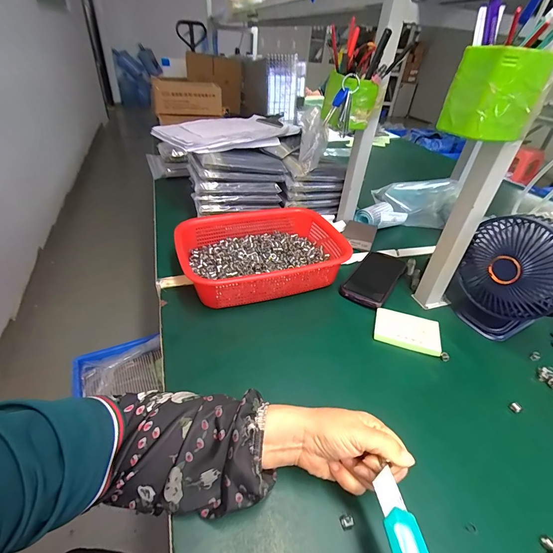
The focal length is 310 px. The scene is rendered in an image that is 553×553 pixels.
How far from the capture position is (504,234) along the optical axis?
1.455ft

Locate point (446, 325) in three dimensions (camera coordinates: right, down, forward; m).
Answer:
(0.276, 0.080, 0.498)

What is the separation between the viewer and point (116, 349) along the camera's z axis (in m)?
1.090

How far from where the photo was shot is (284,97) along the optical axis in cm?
163.8

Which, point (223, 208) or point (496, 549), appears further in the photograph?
point (223, 208)

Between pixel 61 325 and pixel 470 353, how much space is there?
207.9 centimetres

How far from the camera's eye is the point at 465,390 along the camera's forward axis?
413mm

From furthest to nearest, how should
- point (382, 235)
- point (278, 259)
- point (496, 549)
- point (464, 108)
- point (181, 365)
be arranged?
point (382, 235), point (278, 259), point (181, 365), point (464, 108), point (496, 549)

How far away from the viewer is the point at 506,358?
1.515ft

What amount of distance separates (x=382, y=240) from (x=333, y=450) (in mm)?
597

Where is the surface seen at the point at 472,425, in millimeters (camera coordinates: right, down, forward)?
(242, 184, 378)

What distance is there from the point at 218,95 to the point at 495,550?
5.071 ft

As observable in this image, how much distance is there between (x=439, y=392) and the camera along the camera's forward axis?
409mm

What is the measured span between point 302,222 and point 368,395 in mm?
366

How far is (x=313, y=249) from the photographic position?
1.977 feet

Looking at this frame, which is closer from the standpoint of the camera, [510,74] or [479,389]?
[510,74]

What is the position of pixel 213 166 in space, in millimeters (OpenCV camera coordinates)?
(-131, -228, 634)

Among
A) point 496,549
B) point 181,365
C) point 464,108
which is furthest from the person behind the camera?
point 181,365

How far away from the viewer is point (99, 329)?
195.1cm

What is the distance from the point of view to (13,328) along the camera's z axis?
1.687m

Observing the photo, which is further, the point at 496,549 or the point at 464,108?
the point at 464,108

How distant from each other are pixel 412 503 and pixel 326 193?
60.4 centimetres

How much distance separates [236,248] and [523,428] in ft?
1.630
